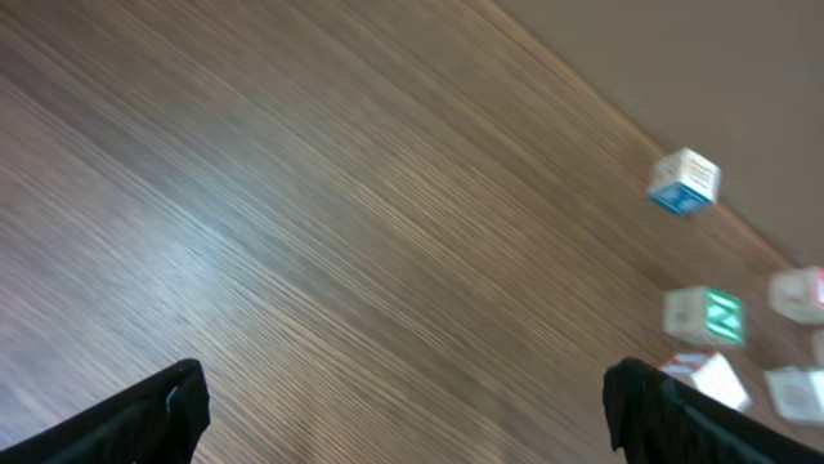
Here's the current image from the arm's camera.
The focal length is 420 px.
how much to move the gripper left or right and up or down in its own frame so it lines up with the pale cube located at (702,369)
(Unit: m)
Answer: Right by 0.173 metres, down by 0.110 metres.
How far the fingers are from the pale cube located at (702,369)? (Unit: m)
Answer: 0.236 metres.
